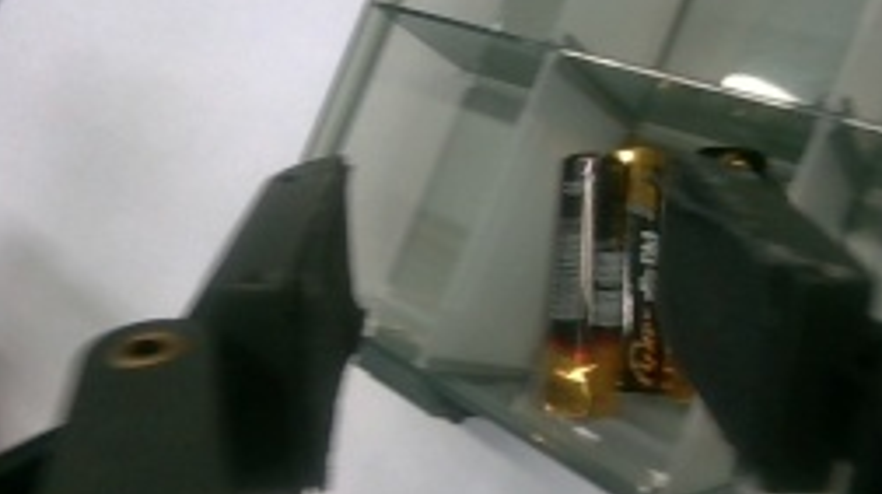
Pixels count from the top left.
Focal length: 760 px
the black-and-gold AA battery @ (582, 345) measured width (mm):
13
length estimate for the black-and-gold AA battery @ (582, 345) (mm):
50
